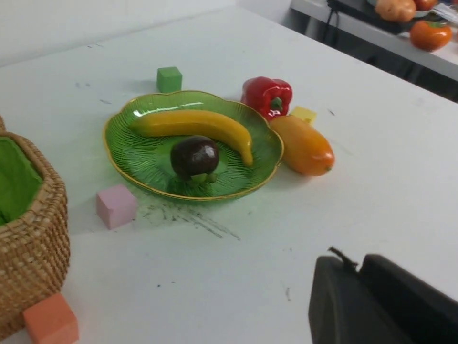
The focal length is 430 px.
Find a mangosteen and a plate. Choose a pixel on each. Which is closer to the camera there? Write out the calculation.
Mangosteen: at (194, 153), depth ~ 53.3 cm
Plate: at (139, 154), depth ~ 60.3 cm
Compare the depths: 53.3 < 60.3
Answer: mangosteen
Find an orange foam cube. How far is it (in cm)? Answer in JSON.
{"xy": [50, 319], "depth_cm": 37.0}
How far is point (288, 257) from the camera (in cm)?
50.2
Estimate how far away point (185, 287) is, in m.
0.457
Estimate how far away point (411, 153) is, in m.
0.668
